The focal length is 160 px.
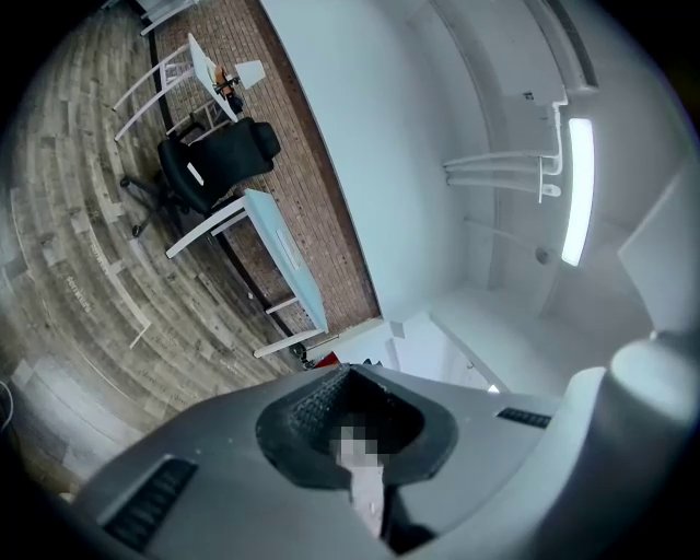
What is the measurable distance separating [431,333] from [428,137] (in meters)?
3.259

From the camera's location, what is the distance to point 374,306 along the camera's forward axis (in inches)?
107.37

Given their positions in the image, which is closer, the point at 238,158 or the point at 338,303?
the point at 238,158

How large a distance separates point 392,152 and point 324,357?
3072mm

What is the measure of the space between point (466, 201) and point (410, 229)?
114.2 centimetres

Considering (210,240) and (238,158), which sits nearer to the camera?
(238,158)

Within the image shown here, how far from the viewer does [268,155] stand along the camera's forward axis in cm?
122.8

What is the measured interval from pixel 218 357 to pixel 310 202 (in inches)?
69.19

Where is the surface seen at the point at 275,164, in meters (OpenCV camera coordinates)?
(-0.803, -1.257, 1.465)

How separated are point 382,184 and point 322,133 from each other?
2.806 ft

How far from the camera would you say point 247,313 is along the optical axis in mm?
1715

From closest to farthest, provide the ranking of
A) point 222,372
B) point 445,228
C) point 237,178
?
point 222,372
point 237,178
point 445,228

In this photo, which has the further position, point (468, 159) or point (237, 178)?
point (468, 159)

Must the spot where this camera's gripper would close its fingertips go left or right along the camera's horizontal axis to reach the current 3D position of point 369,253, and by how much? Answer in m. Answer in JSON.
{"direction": "right", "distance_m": 0.237}

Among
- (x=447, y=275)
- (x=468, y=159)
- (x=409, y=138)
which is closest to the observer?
(x=468, y=159)

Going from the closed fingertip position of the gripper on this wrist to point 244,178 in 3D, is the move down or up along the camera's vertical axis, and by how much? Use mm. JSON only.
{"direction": "up", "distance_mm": 978}

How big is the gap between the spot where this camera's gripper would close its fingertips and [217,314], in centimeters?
163.8

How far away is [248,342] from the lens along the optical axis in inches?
58.59

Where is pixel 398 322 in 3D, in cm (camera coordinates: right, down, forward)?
(79.0, 66.2, 258.3)

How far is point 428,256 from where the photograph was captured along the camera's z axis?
7.814ft

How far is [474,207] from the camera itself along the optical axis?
6.709ft

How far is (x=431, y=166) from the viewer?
5.792ft

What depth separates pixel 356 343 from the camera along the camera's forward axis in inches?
105.66

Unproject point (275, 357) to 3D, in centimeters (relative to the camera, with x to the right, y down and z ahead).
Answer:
(-93.1, 94.2, 184.7)

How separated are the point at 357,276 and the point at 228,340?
1.754 meters

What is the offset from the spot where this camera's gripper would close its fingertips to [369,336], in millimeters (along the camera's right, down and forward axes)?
(314, 875, 2587)

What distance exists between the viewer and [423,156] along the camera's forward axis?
168.6 cm
